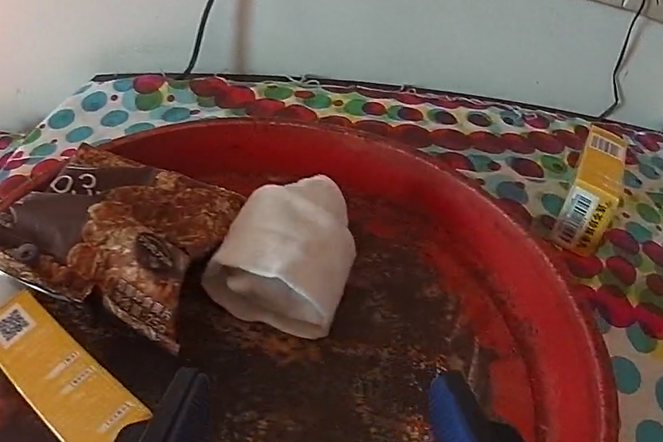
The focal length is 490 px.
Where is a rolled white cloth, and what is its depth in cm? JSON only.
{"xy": [283, 250], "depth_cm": 21.5}
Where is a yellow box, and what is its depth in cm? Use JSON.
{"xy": [60, 374], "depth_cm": 15.6}
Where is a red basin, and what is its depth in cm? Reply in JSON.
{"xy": [582, 334], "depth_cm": 19.8}
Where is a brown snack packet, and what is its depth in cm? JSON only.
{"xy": [104, 226], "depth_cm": 19.0}
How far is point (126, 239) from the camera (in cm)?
19.1
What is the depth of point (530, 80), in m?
0.421
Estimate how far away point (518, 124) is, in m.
0.398
